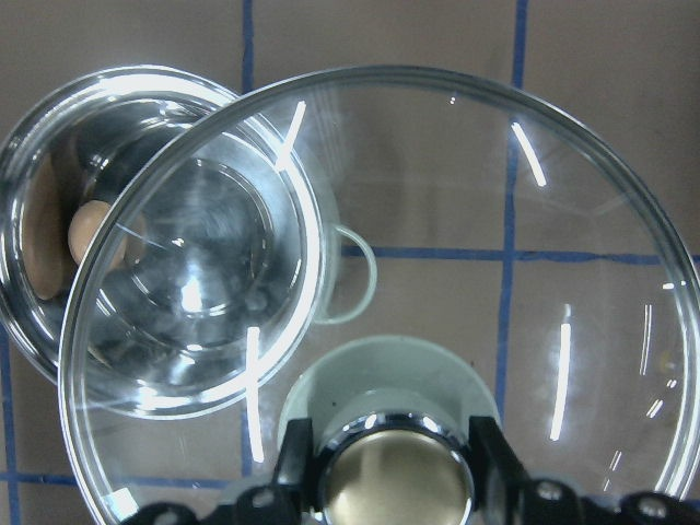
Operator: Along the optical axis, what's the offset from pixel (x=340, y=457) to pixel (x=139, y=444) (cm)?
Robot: By about 35.3 cm.
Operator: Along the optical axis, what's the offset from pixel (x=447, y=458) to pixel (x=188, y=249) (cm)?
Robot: By about 23.8 cm.
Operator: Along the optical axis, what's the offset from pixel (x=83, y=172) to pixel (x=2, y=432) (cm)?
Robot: By about 10.9 cm.
